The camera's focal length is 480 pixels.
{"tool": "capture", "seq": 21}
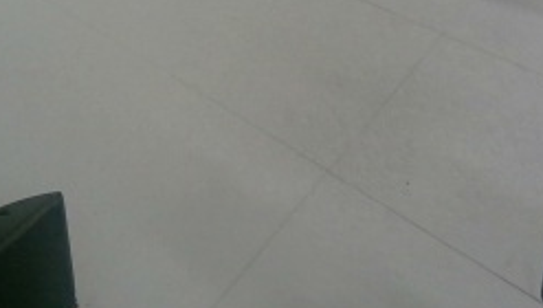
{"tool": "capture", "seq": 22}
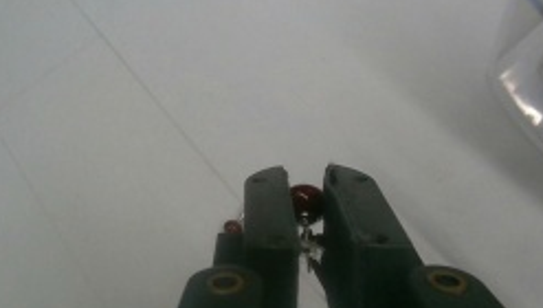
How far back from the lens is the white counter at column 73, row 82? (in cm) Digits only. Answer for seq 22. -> 31.3
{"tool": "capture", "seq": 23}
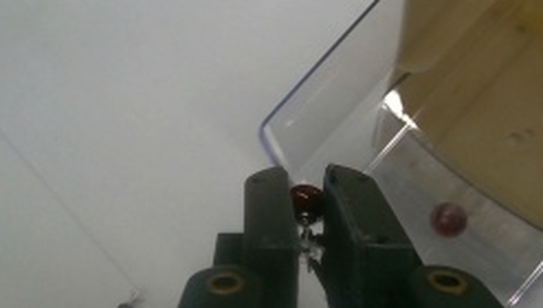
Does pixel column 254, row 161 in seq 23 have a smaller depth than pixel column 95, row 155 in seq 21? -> no
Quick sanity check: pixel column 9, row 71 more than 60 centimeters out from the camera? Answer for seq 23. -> no
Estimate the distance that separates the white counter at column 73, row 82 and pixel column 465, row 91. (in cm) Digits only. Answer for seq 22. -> 24.2
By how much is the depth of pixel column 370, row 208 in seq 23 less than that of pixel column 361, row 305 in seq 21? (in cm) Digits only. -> 8.4
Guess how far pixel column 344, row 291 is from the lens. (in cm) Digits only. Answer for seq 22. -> 8.2
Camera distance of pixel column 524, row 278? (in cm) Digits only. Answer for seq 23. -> 26.7
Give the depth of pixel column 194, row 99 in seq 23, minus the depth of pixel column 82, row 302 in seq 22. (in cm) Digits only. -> 9.9
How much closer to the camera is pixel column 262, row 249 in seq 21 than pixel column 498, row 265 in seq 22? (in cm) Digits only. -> 4.3
